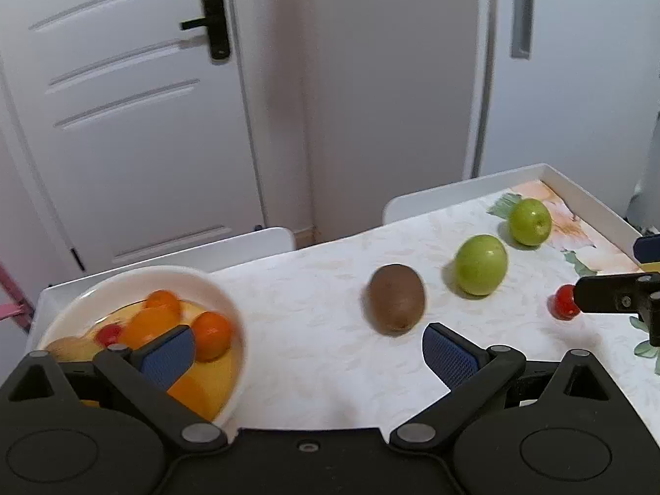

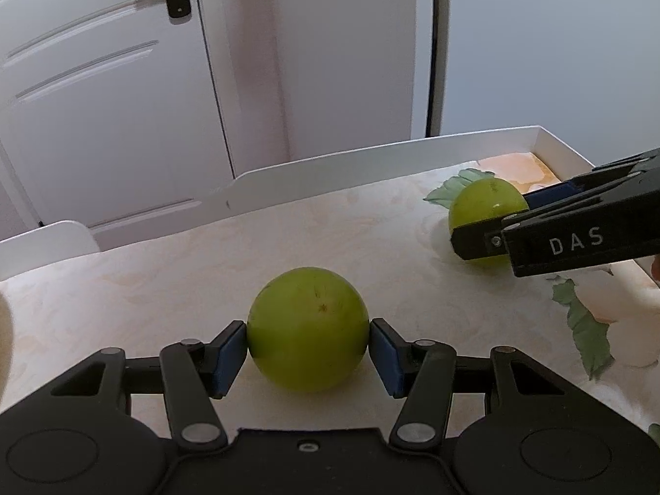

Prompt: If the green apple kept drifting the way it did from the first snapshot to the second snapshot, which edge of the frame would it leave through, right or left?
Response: Left.

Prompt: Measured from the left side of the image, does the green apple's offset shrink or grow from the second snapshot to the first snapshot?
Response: Grow.

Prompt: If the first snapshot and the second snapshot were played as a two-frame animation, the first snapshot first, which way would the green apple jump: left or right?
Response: Left.

